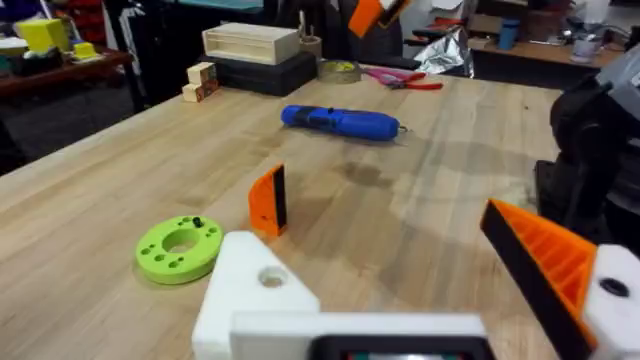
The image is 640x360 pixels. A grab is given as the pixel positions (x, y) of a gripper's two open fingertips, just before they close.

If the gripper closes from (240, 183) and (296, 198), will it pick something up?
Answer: Yes

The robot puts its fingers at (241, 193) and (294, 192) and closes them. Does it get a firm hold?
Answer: Yes

